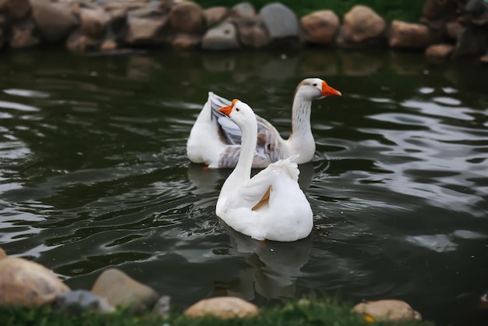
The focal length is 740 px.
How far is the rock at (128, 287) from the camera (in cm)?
429.7
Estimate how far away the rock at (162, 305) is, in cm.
421.1
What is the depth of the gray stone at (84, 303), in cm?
410.5
